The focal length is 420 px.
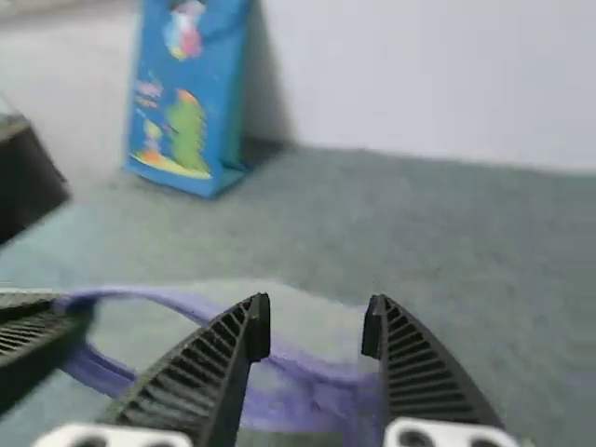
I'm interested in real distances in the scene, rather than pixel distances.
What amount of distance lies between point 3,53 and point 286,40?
0.71m

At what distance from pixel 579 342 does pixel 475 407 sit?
0.26 m

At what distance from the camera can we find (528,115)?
40.8 cm

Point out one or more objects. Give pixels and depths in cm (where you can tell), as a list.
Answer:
- blue box (191, 93): 53.8 cm
- purple zipper (307, 377)

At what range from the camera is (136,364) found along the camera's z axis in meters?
0.36

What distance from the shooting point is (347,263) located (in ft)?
1.28

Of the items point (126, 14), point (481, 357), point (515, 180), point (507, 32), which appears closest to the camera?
point (481, 357)

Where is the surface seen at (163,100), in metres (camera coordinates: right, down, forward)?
(-0.194, -0.167, 0.570)

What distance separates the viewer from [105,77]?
719 mm

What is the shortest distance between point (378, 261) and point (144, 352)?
0.724 feet

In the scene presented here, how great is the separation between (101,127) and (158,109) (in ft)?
1.06

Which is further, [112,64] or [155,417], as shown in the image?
[112,64]

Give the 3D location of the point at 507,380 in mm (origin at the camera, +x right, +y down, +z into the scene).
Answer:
(132, 103, 277)

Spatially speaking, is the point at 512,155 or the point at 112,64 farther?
the point at 112,64

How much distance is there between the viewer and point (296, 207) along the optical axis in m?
0.48

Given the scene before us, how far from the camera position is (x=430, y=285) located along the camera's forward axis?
13.79 inches

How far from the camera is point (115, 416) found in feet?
0.25

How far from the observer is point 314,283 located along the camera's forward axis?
38.1 centimetres
